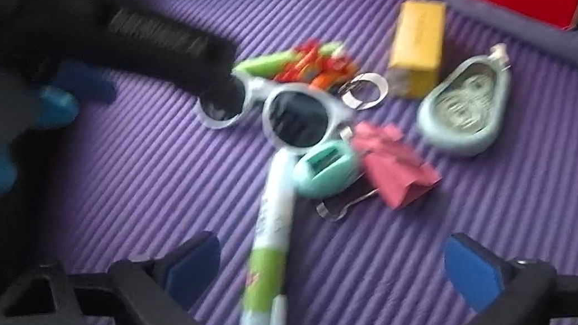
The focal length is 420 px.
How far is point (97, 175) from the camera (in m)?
0.281
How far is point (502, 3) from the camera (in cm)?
32.3
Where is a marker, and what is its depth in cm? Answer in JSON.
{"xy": [271, 235], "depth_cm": 22.3}
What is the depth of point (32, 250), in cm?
24.9
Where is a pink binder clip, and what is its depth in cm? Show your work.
Pixel: (394, 173)
Opposite edges: (356, 126), (420, 197)
Apparent span = √((420 - 356)² + (197 - 126)²) = 96 px
True span ≈ 5.6 cm
Depth = focal length · true span / apparent span = 420 · 5.6 / 96 = 24.5 cm
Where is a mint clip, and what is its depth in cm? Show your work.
Pixel: (327, 170)
Opposite edges: (296, 184), (358, 155)
Apparent span = √((358 - 296)² + (184 - 155)²) = 68 px
True span ≈ 3.9 cm
Depth = focal length · true span / apparent span = 420 · 3.9 / 68 = 24.1 cm
